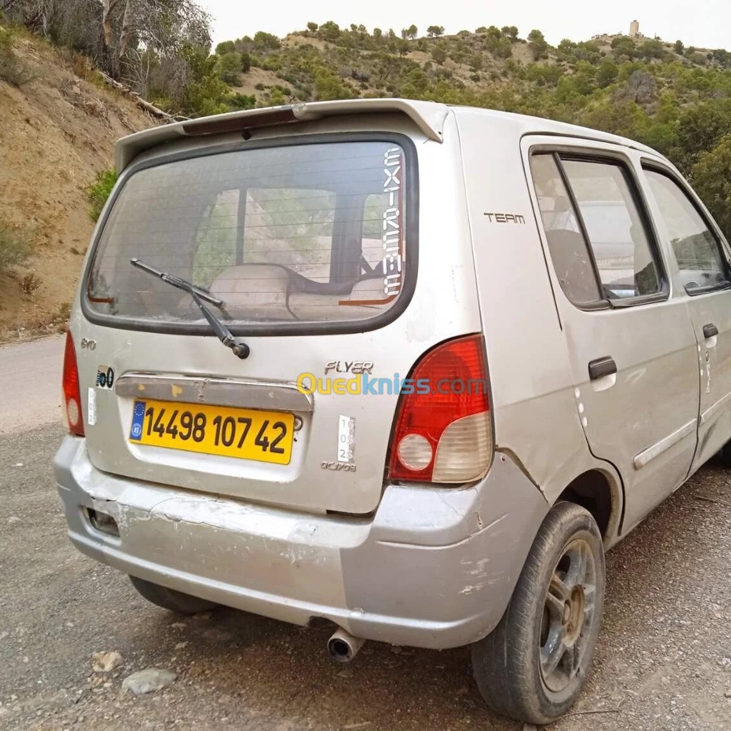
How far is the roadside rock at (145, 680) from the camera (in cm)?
237.9
